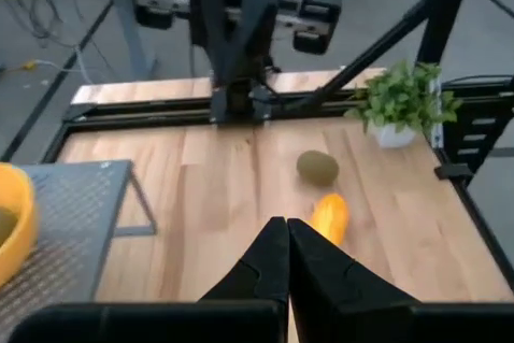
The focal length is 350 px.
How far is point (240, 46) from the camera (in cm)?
27.3
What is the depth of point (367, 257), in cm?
50.1
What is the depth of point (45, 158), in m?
0.662
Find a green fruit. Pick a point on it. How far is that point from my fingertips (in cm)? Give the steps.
Where the fingertips would meet: pixel (287, 237), depth ~ 11.0 cm
Green fruit: pixel (315, 166), depth ~ 58.0 cm
Forward = object depth - fingertip depth = 58.0 - 11.0 = 47.0 cm
Right of the fingertips ~ 9.0 cm
Down from the fingertips ~ -3.6 cm
Total distance = sqrt(forward**2 + right**2 + down**2) = sqrt(47.0**2 + 9.0**2 + (-3.6)**2) = 48.0 cm
